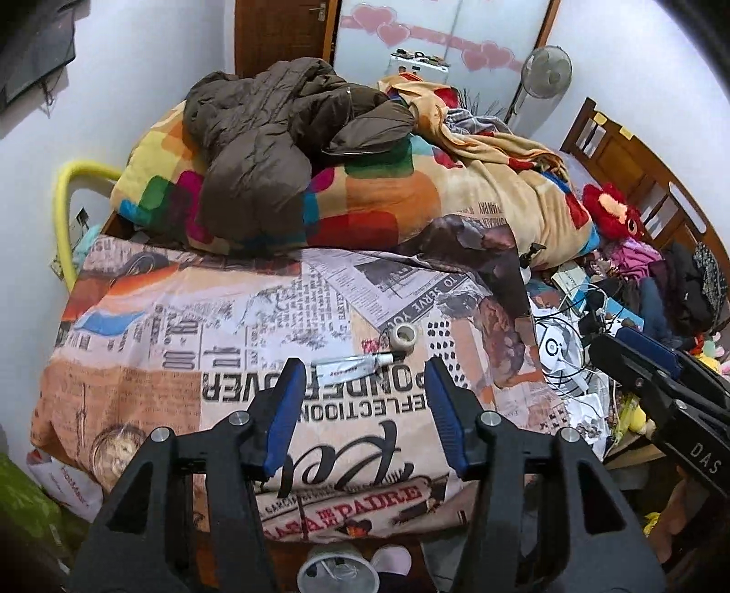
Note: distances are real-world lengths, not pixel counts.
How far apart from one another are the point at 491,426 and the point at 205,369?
0.388 meters

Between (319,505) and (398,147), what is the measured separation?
2.136ft

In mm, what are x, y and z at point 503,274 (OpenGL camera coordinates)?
(282, 39, -524)

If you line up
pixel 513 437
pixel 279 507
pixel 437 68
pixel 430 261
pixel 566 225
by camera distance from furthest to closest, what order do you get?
pixel 437 68
pixel 566 225
pixel 430 261
pixel 279 507
pixel 513 437

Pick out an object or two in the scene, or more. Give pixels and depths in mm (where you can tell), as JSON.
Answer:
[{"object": "flattened silver tube", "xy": [351, 366], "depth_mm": 369}, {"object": "newspaper-print bedspread", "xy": [182, 346], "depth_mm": 355}, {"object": "yellow bed rail", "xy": [61, 206]}, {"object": "brown jacket", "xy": [273, 136], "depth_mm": 378}, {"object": "plastic-lined bin", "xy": [337, 572]}]

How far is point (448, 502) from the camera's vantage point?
32.8 cm

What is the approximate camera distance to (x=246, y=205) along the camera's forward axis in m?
0.369

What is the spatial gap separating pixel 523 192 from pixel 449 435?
2.314 ft

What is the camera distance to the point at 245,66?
178.3cm

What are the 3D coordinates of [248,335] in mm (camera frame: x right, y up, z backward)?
(-171, -61, -383)

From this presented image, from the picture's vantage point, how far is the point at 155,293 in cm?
38.6

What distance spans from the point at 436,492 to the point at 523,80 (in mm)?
1952

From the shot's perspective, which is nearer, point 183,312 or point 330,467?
point 330,467

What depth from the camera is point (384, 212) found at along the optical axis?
51.5 cm

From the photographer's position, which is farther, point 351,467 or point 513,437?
point 351,467

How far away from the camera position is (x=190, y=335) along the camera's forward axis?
0.367 meters

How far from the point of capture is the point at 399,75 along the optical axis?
846 millimetres

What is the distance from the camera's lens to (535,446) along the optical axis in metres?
0.065
